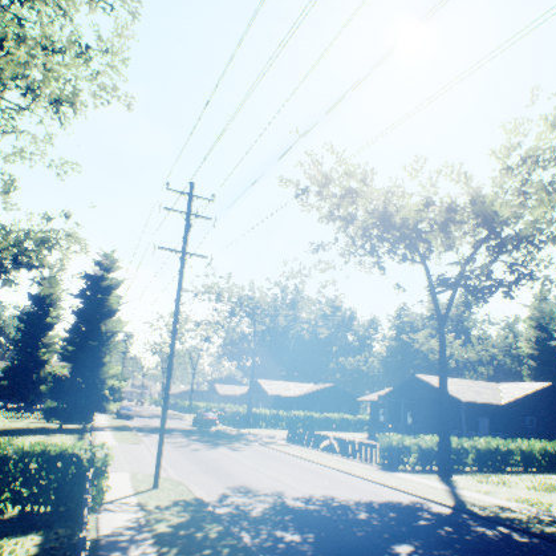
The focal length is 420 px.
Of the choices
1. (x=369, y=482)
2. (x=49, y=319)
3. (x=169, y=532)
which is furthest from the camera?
(x=49, y=319)

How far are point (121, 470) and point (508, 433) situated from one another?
3150 centimetres

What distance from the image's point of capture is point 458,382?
38.7 m

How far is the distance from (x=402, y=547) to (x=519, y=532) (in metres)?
4.78

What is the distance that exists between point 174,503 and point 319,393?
53653mm

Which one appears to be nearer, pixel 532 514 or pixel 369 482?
pixel 532 514

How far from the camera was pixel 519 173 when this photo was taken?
24498 mm

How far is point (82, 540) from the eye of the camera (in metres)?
5.85

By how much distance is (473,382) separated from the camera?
40002 millimetres

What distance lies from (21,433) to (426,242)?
31.4m

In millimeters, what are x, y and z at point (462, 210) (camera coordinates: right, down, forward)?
(10814, -3833, 25194)

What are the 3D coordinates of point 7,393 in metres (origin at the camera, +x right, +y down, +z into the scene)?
(-36.08, 15.64, 55.67)

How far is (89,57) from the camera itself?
19.0 meters

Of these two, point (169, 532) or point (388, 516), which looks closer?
point (169, 532)

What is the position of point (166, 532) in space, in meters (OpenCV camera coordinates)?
(-2.69, 6.19, 9.87)

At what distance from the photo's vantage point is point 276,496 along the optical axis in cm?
1493

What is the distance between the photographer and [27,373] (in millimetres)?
59058

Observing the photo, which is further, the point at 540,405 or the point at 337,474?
the point at 540,405

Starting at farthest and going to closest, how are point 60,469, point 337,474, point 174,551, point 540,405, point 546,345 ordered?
1. point 546,345
2. point 540,405
3. point 337,474
4. point 60,469
5. point 174,551

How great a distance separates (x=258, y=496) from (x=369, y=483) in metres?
6.67

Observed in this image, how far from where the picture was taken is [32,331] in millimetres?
60786

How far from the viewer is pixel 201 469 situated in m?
19.6

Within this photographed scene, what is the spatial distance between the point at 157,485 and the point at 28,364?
53280 millimetres
